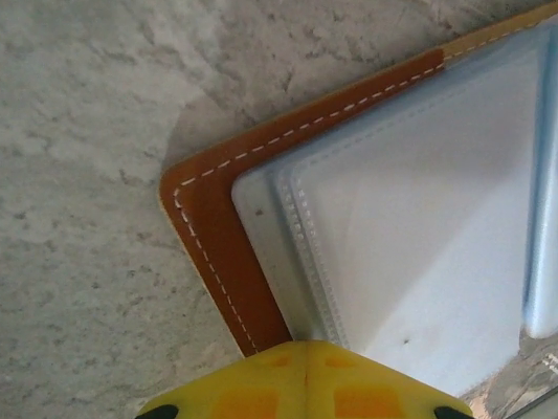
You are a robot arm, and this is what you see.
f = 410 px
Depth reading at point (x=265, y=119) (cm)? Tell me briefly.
In camera coordinates, point (x=265, y=119) has a depth of 7.1 cm.

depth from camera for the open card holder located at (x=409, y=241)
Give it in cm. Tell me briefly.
The camera is separated from the open card holder located at (x=409, y=241) by 8.5 cm.

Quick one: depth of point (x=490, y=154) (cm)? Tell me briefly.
From where the picture was taken, point (x=490, y=154) is about 8.7 cm away.

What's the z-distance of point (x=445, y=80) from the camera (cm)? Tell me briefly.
Point (x=445, y=80) is at a depth of 7.7 cm.

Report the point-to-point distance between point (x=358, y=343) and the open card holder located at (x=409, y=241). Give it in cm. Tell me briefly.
Going straight from point (x=358, y=343) to the open card holder located at (x=409, y=241) covers 2.6 cm.

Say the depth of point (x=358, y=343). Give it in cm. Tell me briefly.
The range from the camera to point (x=358, y=343) is 9.1 cm.

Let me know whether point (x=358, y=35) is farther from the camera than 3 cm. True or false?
True.

